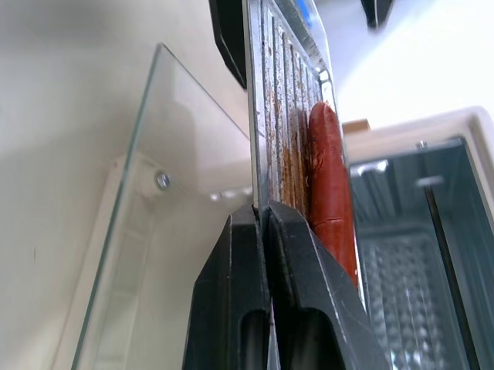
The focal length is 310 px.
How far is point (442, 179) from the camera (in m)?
0.250
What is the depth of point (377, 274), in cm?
34.7
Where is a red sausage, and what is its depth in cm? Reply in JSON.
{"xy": [329, 213], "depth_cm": 13.0}
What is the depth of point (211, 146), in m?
0.295
